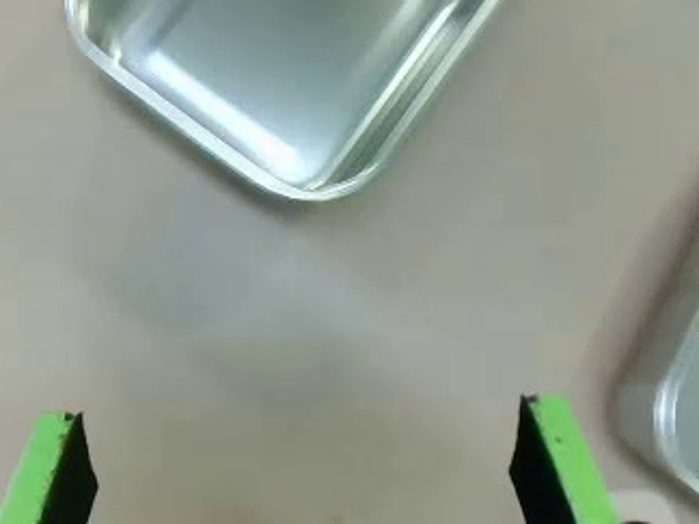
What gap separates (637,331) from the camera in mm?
337

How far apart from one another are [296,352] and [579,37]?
0.19m

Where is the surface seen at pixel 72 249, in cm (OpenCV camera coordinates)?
(-10.7, -0.4, 28.9)

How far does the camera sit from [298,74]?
31.3 centimetres

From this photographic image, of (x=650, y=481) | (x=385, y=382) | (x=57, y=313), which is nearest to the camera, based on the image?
(x=57, y=313)

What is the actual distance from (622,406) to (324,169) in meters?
0.16

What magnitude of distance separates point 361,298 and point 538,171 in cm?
9.7

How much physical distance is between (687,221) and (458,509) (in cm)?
16.9

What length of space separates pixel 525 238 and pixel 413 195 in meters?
0.05

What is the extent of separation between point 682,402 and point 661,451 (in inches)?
2.60

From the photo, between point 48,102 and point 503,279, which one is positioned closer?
point 48,102

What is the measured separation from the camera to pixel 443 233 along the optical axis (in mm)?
322

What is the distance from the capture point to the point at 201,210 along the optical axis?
30.1 cm

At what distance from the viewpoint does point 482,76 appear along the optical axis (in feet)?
1.09

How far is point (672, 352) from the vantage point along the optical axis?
0.29 meters

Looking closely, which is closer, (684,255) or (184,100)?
(184,100)

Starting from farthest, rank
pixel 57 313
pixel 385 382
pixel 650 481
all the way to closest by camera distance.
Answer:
pixel 650 481 > pixel 385 382 > pixel 57 313

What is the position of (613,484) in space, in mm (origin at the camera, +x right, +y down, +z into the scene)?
(120, 100, 330)

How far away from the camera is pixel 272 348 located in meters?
0.30

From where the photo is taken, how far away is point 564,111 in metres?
0.34

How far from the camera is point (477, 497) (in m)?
0.32

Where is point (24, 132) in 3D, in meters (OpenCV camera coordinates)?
(-0.128, -0.051, 0.288)

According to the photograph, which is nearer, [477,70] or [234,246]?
[234,246]
